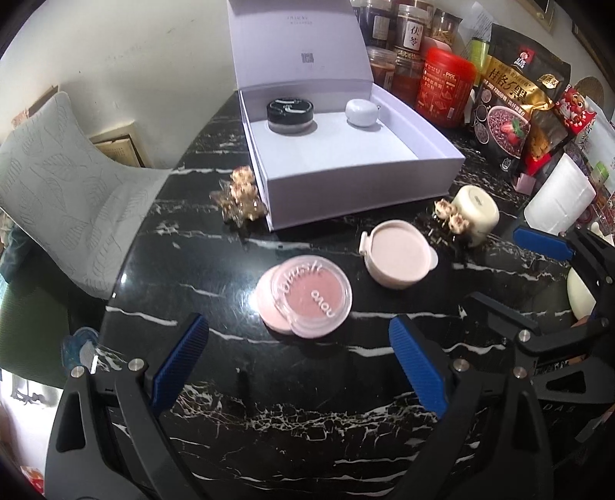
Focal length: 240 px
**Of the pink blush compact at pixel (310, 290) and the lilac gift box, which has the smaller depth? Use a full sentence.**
Looking at the pink blush compact at pixel (310, 290) and the lilac gift box, what sits nearer the lens is the pink blush compact.

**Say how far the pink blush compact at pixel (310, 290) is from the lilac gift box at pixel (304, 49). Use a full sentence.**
The lilac gift box at pixel (304, 49) lies at a distance from the pink blush compact at pixel (310, 290) of about 355 mm.

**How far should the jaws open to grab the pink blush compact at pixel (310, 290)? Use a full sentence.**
To fit around the pink blush compact at pixel (310, 290), the fingers should spread 50 mm.

